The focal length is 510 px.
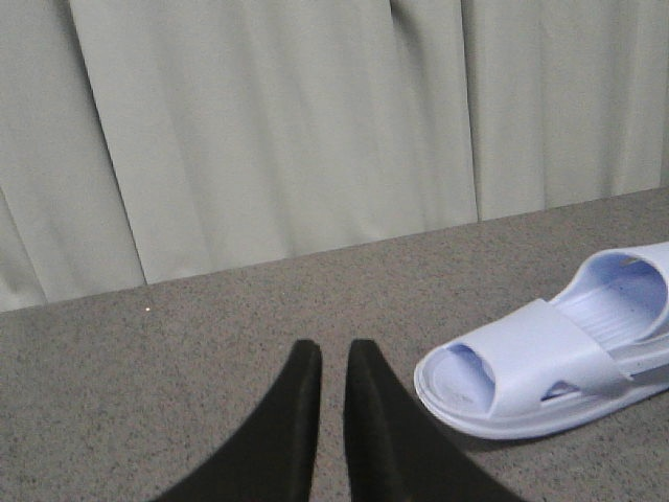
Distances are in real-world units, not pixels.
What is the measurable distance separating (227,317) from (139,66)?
274mm

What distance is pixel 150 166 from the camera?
1.864 ft

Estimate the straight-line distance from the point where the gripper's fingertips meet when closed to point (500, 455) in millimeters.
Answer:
291

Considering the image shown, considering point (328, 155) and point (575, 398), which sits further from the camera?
point (328, 155)

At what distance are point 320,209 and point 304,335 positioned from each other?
19.3 cm

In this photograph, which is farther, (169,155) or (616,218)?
(616,218)

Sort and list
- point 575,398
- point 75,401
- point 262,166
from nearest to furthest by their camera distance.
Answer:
point 575,398 → point 75,401 → point 262,166

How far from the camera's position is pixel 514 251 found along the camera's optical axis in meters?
0.610

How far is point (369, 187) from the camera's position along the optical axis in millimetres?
648

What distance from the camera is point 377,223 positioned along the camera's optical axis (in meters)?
0.670

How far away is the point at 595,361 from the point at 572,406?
3.7 cm

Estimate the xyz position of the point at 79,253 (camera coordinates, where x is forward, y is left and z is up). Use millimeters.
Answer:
(609, 299, -27)

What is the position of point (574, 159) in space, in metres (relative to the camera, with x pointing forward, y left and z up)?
(0.693, -0.319, 0.094)

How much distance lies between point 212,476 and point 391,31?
575 mm

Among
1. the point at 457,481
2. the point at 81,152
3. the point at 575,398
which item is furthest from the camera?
the point at 81,152

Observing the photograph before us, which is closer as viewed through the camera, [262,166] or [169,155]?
[169,155]

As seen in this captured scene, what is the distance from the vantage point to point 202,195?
60.8cm

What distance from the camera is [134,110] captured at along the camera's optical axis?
539 mm

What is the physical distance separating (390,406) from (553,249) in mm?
571

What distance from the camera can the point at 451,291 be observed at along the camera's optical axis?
1.803 ft

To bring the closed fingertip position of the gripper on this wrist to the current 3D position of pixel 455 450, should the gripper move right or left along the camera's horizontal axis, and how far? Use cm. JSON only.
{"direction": "right", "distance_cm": 1.8}

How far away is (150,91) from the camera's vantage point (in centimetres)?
53.6

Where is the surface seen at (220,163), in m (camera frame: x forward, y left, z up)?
(0.598, 0.134, 0.077)

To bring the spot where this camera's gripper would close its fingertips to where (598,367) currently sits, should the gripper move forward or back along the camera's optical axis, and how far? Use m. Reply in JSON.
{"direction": "forward", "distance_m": 0.225}

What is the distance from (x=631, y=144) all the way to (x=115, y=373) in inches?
26.57

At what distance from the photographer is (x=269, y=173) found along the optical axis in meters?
0.623

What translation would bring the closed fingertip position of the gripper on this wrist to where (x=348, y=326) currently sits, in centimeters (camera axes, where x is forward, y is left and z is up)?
(39.9, -1.4, -6.4)
